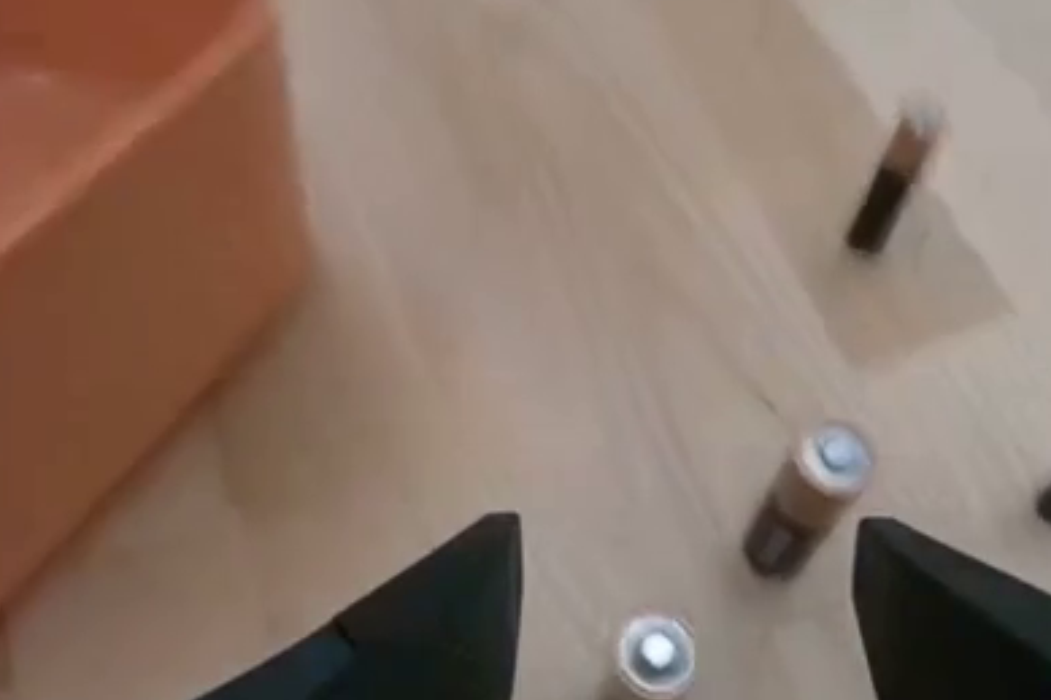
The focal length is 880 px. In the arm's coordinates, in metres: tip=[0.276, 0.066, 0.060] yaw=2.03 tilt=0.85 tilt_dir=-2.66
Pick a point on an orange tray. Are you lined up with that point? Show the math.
Orange tray: pixel (28, 239)
Going straight down, the gripper lands at: (682, 630)
Gap right in the image ≈ -0.095 m
Gap up in the image ≈ 0.043 m
Image right, in the arm's axes = (cos(yaw), sin(yaw)) = (cos(2.03), sin(2.03)) = (-0.443, 0.896)
Image up, in the arm's axes = (-sin(yaw), cos(yaw)) = (-0.896, -0.443)
Move = gap right * image right + gap up * image up = -0.095 * (-0.443, 0.896) + 0.043 * (-0.896, -0.443) = (0.004, -0.104) m
Target = tip + move = (0.276, 0.066) + (0.004, -0.104) = (0.280, -0.038) m
Length of the move = sqrt(0.004^2 + (-0.104)^2) = 0.104 m
Lined up (within 0.02 m)? 0.104 >= 0.02, so no
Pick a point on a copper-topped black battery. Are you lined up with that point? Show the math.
Copper-topped black battery: pixel (917, 133)
Going straight down, the gripper lands at: (682, 630)
Gap right in the image ≈ 0.054 m
Gap up in the image ≈ 0.104 m
Image right, in the arm's axes = (cos(yaw), sin(yaw)) = (cos(2.03), sin(2.03)) = (-0.443, 0.896)
Image up, in the arm's axes = (-sin(yaw), cos(yaw)) = (-0.896, -0.443)
Move = gap right * image right + gap up * image up = 0.054 * (-0.443, 0.896) + 0.104 * (-0.896, -0.443) = (-0.117, 0.002) m
Target = tip + move = (0.276, 0.066) + (-0.117, 0.002) = (0.159, 0.068) m
Length of the move = sqrt((-0.117)^2 + 0.002^2) = 0.117 m
Lined up (within 0.02 m)? 0.117 >= 0.02, so no
